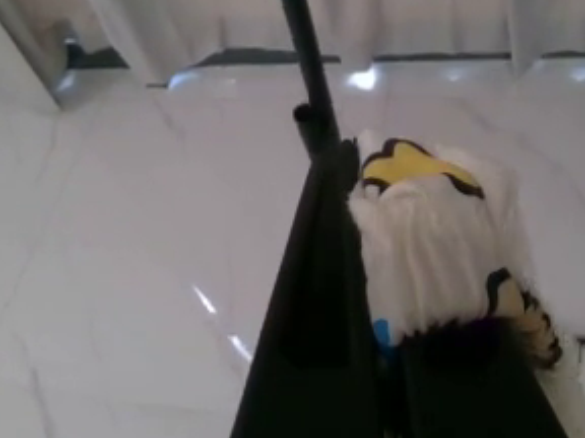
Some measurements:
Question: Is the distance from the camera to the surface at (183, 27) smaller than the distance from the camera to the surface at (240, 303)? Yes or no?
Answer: No.

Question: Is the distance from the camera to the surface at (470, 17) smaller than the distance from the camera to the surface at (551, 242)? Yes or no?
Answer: No.

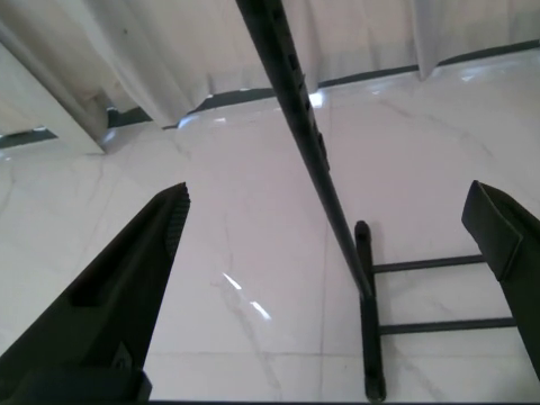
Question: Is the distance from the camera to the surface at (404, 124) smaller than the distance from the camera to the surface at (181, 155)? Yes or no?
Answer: Yes.

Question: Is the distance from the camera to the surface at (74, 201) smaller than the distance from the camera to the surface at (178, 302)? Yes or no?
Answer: No.

